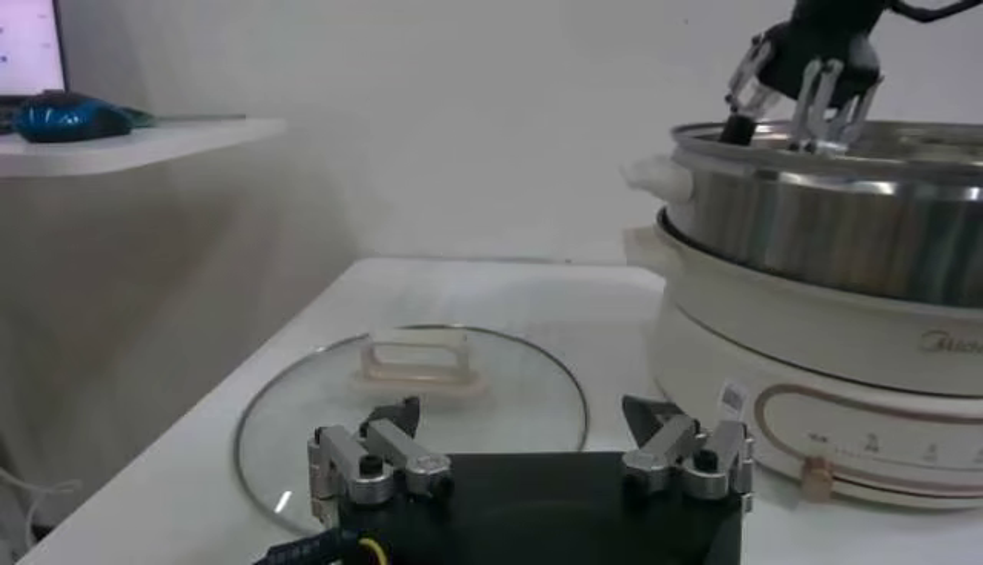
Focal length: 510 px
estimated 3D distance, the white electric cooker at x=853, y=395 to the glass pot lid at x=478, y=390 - 25.3 centimetres
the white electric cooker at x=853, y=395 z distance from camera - 29.8 centimetres
